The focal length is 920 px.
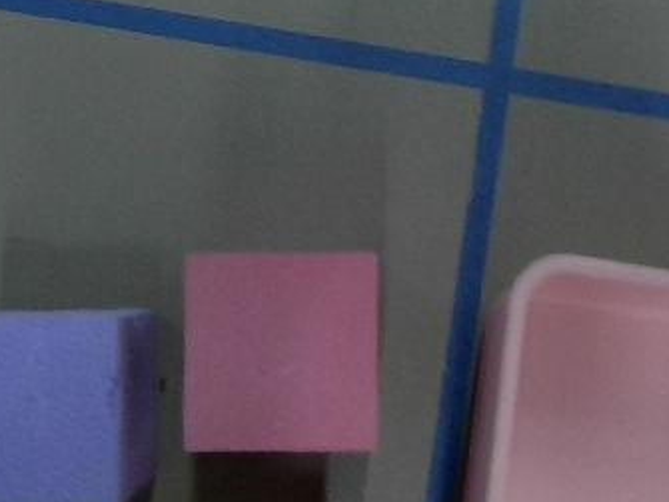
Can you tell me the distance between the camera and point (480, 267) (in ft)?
1.147

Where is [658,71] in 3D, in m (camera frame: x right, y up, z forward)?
(0.125, 0.069, 0.350)

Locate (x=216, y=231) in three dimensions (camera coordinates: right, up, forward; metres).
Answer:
(-0.045, 0.008, 0.351)

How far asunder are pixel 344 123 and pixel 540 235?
3.39 inches

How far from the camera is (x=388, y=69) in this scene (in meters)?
0.351

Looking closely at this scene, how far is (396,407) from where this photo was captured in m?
0.349

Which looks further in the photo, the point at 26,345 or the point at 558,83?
the point at 558,83

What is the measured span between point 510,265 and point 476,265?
0.51 inches

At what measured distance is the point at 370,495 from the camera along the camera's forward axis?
0.349 m

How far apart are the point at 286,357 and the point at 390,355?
70 millimetres

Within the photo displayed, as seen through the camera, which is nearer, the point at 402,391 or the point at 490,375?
the point at 490,375

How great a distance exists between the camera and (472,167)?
35.0 centimetres

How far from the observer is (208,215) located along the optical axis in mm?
351

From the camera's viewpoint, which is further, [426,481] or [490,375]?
[426,481]

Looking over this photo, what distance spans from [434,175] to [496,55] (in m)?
0.052

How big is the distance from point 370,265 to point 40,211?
0.138 meters

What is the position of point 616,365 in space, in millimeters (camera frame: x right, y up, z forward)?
(106, -43, 346)

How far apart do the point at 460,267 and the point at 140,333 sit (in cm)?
12.0

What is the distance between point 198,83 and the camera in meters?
0.352

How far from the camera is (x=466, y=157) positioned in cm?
35.0

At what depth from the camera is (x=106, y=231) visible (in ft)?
1.153
